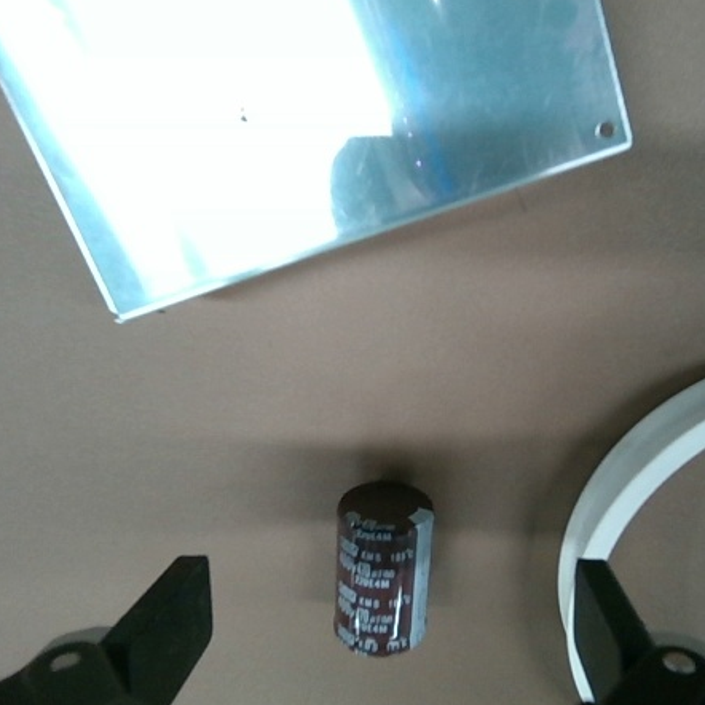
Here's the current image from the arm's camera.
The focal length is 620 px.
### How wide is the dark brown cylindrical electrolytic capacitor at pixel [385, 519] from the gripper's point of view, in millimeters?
28 millimeters

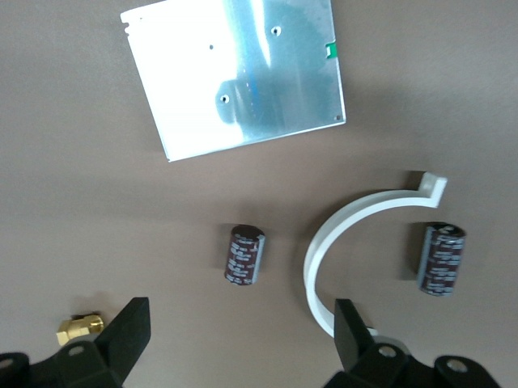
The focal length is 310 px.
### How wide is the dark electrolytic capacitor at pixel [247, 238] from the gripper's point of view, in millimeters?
28 millimeters

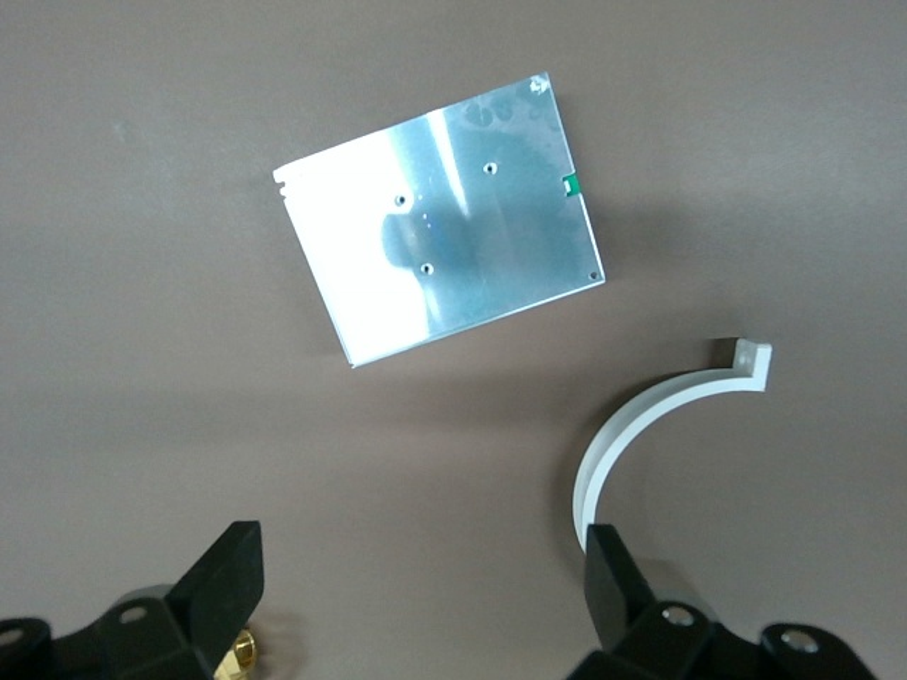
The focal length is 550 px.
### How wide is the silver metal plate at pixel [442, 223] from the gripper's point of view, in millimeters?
128 millimeters

